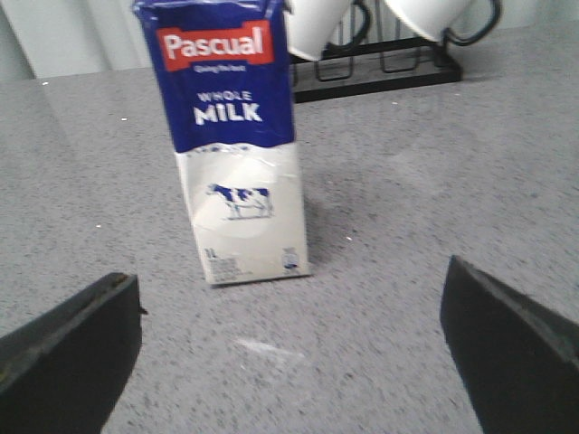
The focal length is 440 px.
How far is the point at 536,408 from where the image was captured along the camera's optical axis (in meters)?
0.07

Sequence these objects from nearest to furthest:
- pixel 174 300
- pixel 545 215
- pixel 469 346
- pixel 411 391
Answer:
pixel 469 346 < pixel 411 391 < pixel 174 300 < pixel 545 215

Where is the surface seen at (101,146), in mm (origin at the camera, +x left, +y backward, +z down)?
(215, -508, -57)

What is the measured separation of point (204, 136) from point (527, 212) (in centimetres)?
25.8

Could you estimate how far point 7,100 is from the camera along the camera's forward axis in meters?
0.65

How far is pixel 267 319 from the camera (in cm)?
29.2

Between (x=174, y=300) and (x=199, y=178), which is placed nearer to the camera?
(x=199, y=178)

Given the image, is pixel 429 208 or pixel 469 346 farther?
pixel 429 208

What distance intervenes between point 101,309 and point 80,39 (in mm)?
709

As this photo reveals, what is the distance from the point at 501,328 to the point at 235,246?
8.84 inches

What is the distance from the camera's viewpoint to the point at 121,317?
8.8 centimetres

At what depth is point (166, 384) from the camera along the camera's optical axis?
26.3cm

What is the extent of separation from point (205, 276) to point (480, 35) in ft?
1.28

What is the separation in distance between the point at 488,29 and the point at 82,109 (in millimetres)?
507

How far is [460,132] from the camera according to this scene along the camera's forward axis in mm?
453

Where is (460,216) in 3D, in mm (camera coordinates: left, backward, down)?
(-134, -353, 16)

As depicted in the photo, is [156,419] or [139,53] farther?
[139,53]

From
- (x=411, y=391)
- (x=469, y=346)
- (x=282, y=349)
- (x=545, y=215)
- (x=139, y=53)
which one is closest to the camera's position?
(x=469, y=346)

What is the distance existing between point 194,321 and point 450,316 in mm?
229

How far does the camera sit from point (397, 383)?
0.25 m

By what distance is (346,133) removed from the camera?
0.48 meters

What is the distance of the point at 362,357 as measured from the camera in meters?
0.26

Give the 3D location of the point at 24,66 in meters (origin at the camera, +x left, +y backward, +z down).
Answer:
(0.416, -0.702, -0.205)
